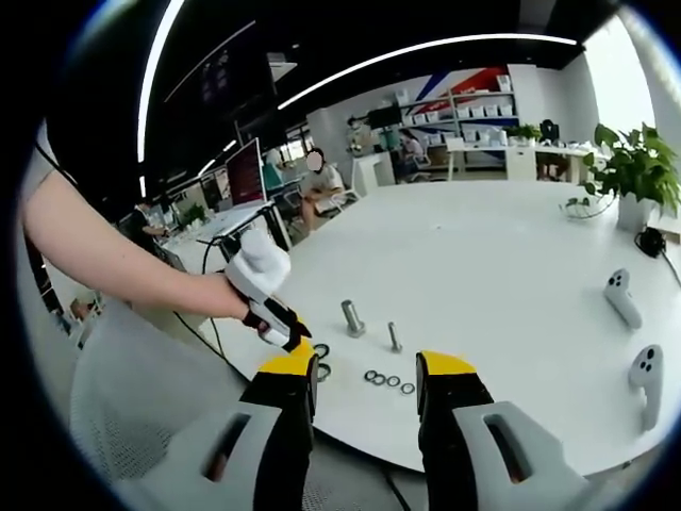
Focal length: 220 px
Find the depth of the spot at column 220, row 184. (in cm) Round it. Somewhere near 451cm.
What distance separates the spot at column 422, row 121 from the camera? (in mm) Depth: 4767mm.
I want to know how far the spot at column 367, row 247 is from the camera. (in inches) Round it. Depth: 26in.
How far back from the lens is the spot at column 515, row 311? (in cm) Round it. 30cm.
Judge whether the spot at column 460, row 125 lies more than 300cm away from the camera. yes
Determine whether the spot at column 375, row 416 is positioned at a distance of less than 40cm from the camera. yes
